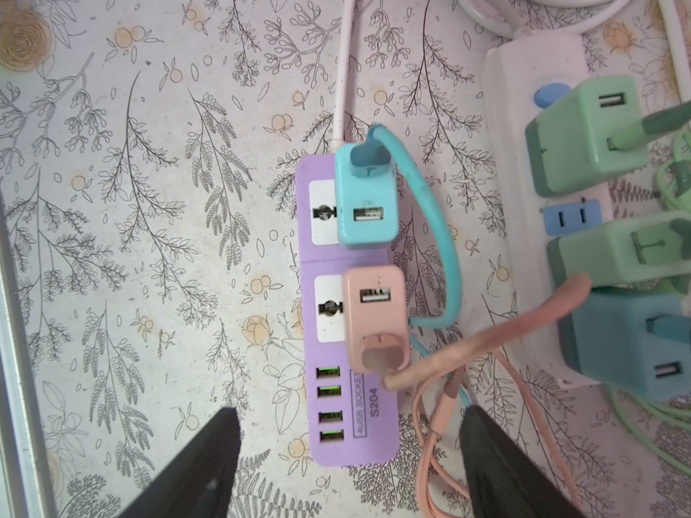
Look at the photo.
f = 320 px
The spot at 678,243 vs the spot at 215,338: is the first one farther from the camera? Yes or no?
No

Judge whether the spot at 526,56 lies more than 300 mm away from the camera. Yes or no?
No

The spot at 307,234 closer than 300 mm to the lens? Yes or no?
Yes

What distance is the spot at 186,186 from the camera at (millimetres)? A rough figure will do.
207 mm

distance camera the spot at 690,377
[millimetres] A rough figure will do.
133 mm

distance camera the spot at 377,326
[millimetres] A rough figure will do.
131 mm

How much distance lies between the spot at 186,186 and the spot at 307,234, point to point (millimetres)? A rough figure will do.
94 mm

